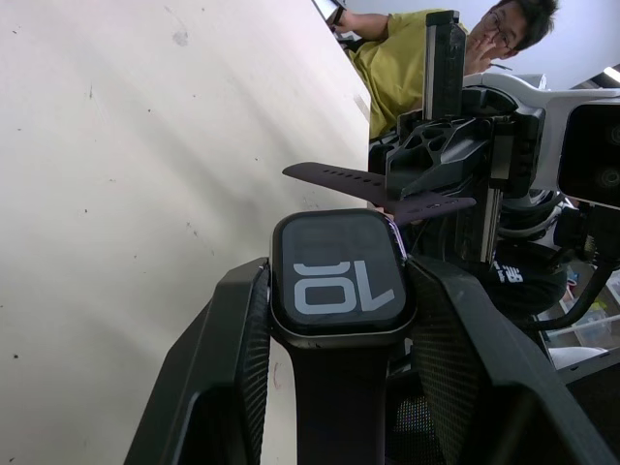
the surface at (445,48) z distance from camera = 16.0 cm
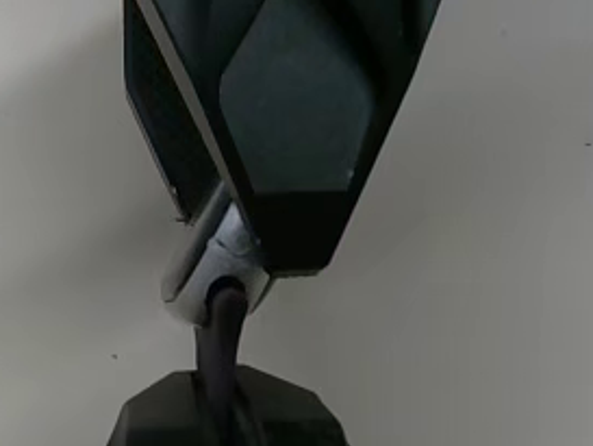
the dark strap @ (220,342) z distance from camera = 8.9 cm
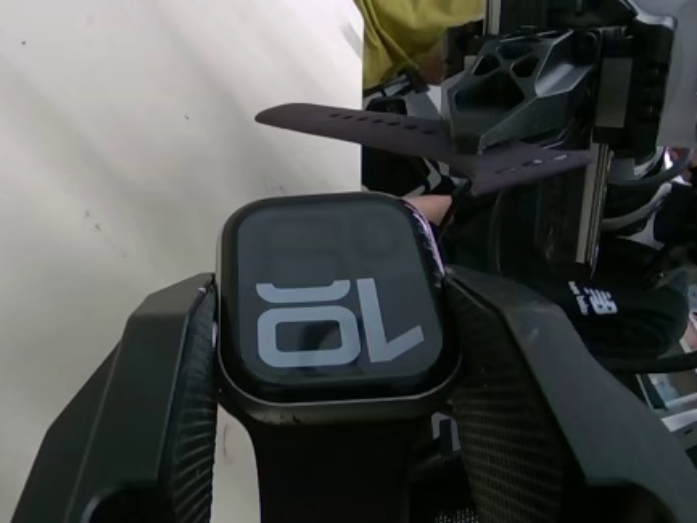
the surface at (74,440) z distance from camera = 6.2 cm
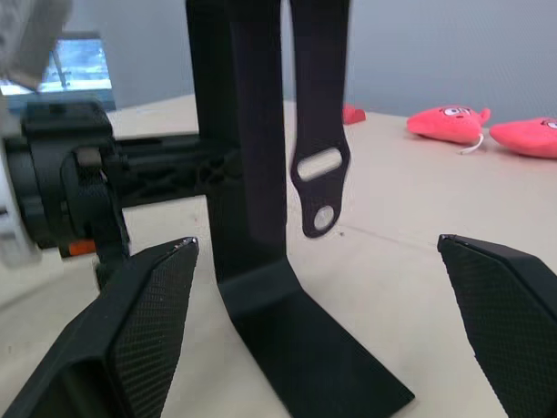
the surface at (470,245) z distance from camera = 8.6 cm
